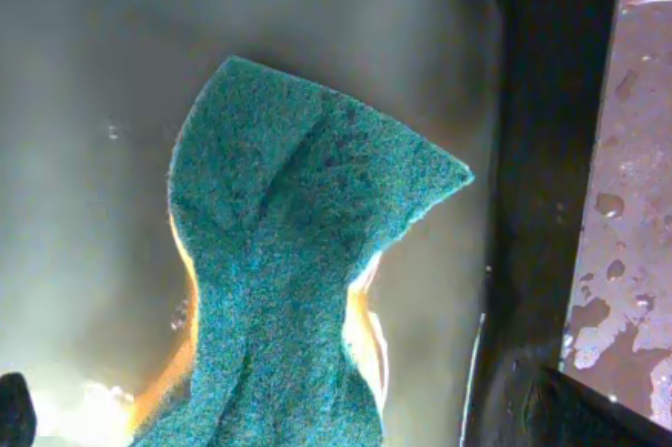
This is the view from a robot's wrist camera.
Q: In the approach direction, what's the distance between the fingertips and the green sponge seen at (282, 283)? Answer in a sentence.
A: Only counting the approach direction, the green sponge seen at (282, 283) is forward of the fingertip plane by 4 centimetres.
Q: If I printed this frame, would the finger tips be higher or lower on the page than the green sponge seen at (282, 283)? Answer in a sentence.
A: In the frame, the finger tips appear lower than the green sponge seen at (282, 283).
